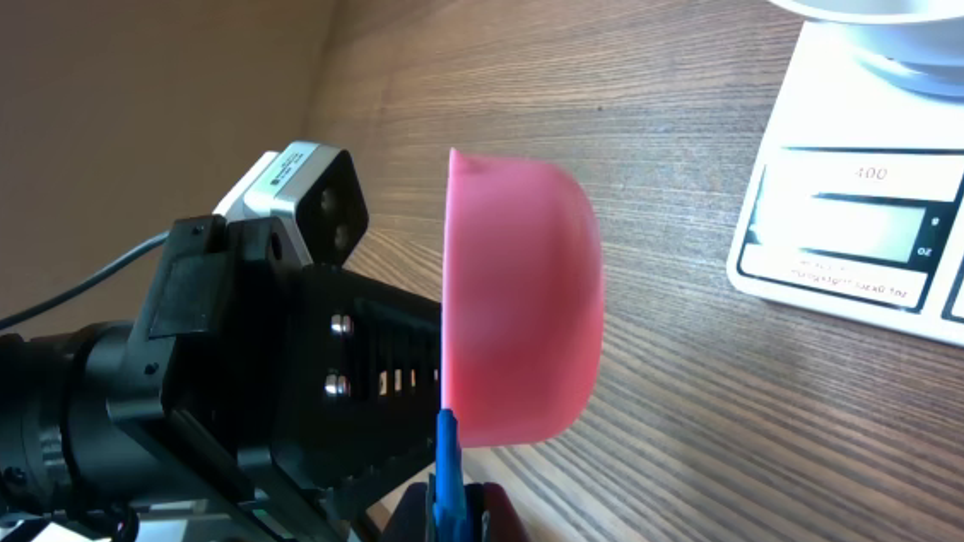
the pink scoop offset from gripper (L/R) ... right 0.013 meters
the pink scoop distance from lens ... 0.113 meters
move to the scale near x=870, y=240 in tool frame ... right 0.151 meters, then up 0.010 meters, then forward 0.123 meters
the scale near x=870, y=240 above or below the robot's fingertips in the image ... above
